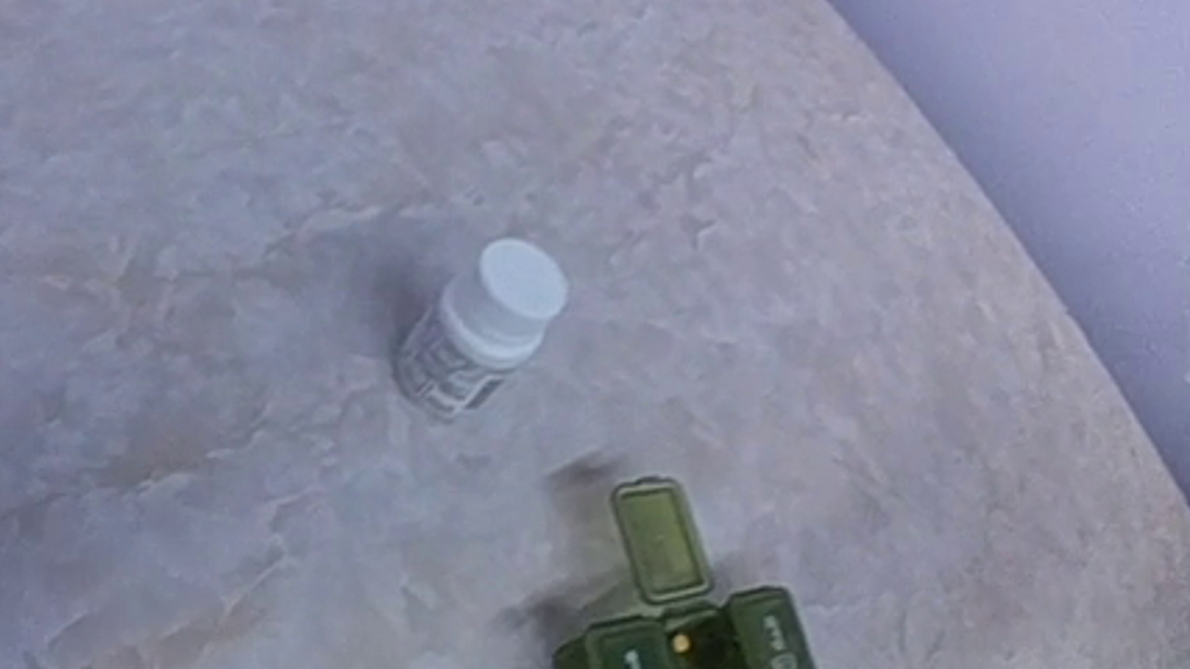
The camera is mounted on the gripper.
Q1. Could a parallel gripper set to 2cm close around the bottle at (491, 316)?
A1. nope

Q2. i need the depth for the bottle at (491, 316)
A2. 28.1cm from the camera.

